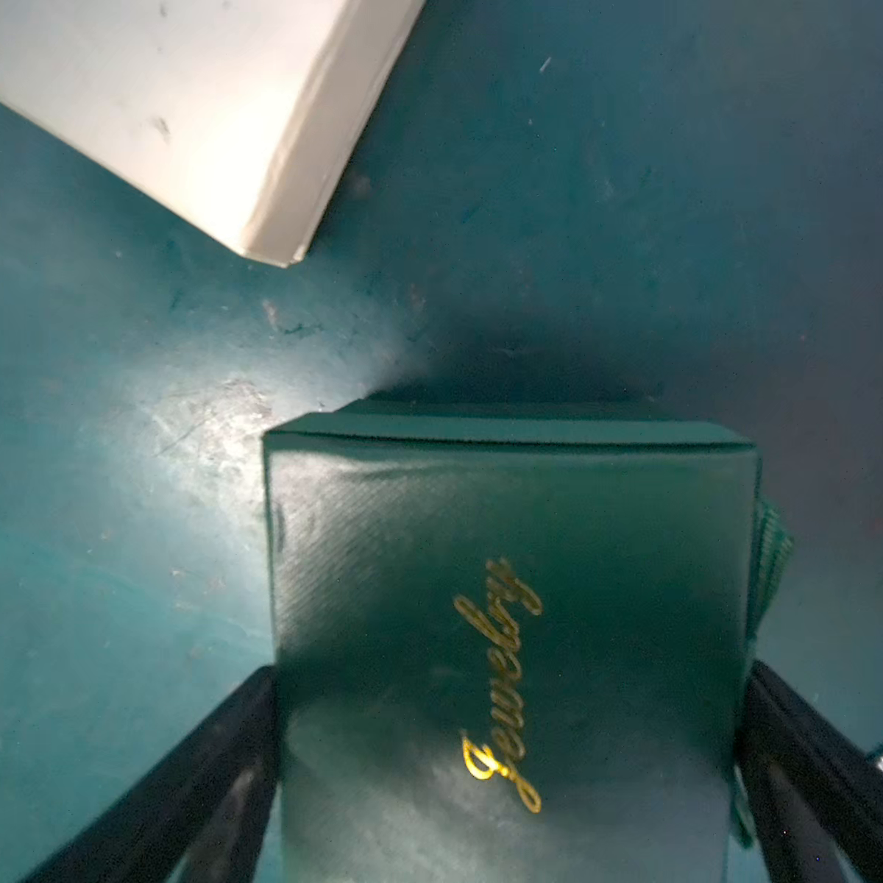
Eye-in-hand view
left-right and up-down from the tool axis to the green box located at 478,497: left by 0.3in / up by 1.6in
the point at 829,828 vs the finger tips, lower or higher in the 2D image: lower
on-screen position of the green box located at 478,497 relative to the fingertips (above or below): above
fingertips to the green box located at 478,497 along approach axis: 0.4in
